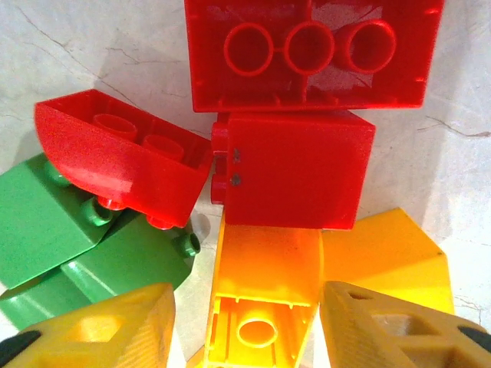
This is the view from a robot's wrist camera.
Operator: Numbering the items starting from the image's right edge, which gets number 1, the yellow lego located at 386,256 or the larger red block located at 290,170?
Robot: the yellow lego
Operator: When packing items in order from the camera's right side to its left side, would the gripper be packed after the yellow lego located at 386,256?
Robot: yes
